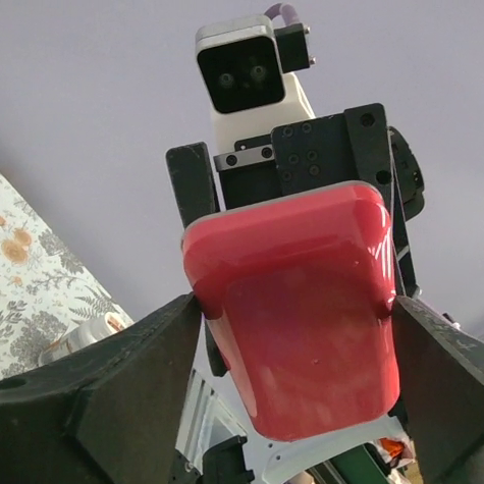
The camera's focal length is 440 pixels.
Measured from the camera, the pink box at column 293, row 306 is 6 in away.
